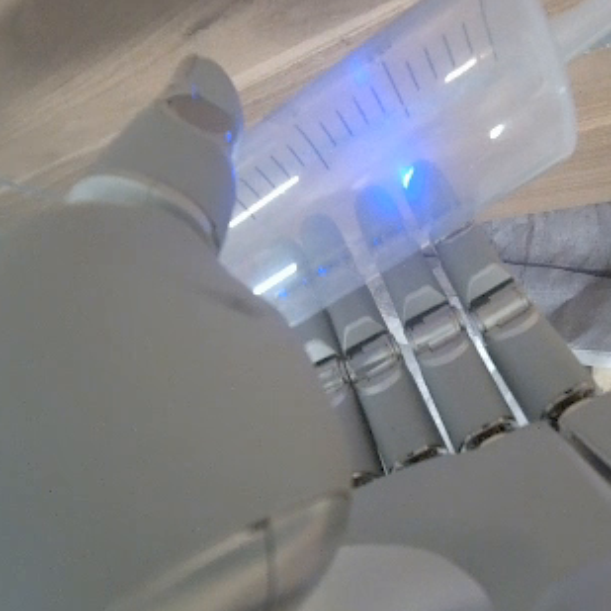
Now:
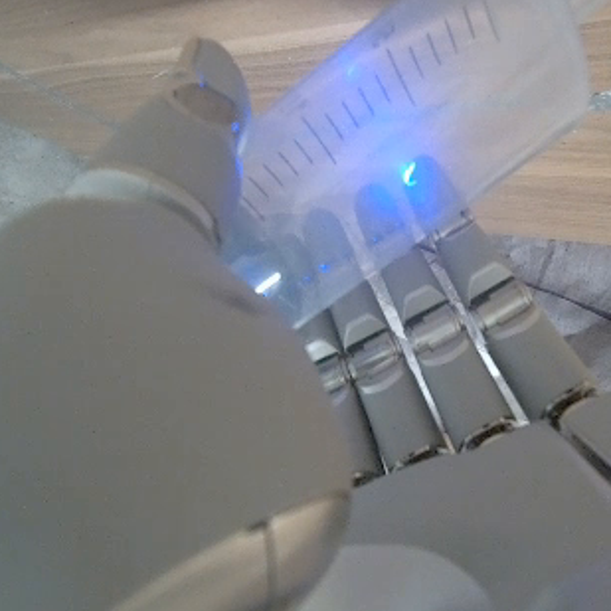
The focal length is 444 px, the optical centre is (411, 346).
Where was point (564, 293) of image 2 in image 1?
[552, 262]
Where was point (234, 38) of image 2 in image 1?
hidden
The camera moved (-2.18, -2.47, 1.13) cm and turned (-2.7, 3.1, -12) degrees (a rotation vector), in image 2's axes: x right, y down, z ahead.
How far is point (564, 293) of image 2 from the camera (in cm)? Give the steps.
Match in image 1: (552, 262)
Lens distortion: small, but non-square pixels can throw off triangulation
Estimated depth ~ 51.6 cm
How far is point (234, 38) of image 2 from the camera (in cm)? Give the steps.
Match in image 1: hidden, so can't triangulate
Estimated depth ~ 28.1 cm
